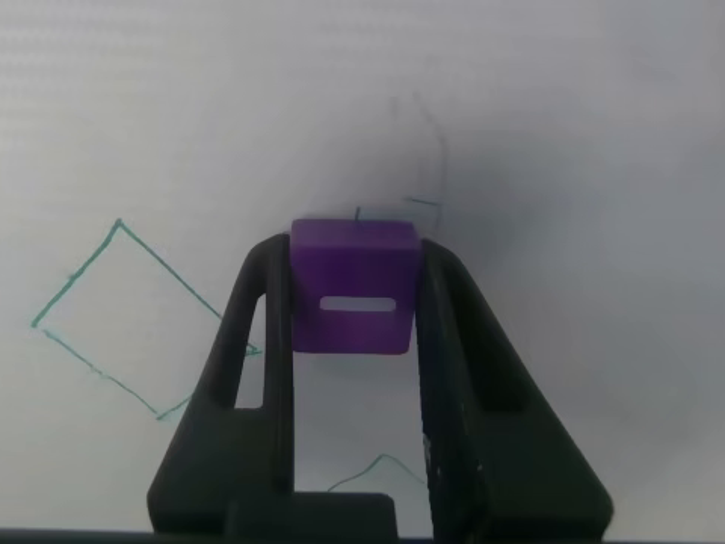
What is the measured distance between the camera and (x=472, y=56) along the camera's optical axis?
108mm

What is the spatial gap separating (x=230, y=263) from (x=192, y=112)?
0.128 ft

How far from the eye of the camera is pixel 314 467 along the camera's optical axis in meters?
0.165

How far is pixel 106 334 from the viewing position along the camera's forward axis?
13.4 cm

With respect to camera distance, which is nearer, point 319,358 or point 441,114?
point 441,114

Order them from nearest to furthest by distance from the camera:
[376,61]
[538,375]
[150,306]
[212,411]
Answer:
[212,411]
[376,61]
[150,306]
[538,375]

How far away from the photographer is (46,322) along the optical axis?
0.131 meters

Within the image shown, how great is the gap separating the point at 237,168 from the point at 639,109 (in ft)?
0.302

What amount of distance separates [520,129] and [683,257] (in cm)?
5.9

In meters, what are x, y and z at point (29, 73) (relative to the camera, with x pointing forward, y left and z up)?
(0.101, 0.073, 0.044)

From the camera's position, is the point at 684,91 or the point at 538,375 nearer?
the point at 684,91

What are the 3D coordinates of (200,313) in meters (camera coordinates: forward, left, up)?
(0.133, 0.045, -0.012)

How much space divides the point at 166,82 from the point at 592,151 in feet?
0.323

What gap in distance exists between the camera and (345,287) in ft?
0.368

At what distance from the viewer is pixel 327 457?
0.163 metres

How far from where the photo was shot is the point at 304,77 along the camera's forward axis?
0.349ft

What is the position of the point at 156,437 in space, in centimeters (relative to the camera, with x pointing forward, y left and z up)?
(15.4, 6.8, -5.5)

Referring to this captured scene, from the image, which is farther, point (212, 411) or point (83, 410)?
point (83, 410)

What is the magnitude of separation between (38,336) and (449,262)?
117 millimetres

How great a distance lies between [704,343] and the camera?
15.0 centimetres

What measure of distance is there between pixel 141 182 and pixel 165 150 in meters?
0.010

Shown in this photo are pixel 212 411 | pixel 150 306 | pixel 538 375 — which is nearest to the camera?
pixel 212 411

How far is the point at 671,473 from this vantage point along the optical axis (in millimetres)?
177
